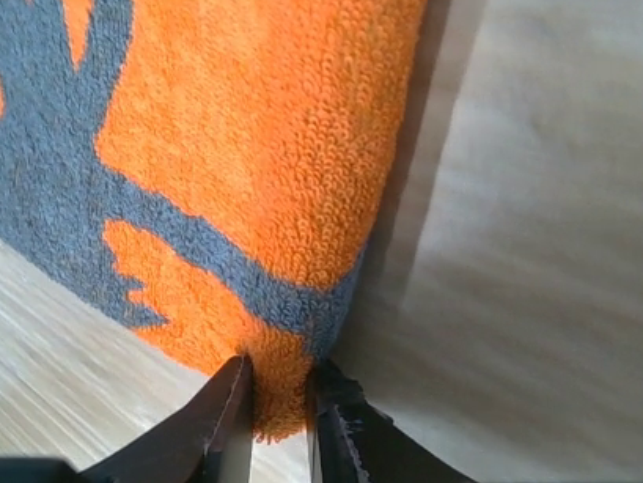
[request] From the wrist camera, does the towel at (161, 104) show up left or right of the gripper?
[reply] Left
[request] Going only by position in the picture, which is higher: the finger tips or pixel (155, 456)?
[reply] The finger tips
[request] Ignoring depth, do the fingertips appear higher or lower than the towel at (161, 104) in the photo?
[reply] Lower
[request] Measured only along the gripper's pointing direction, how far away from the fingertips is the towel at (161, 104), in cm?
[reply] 3.7cm
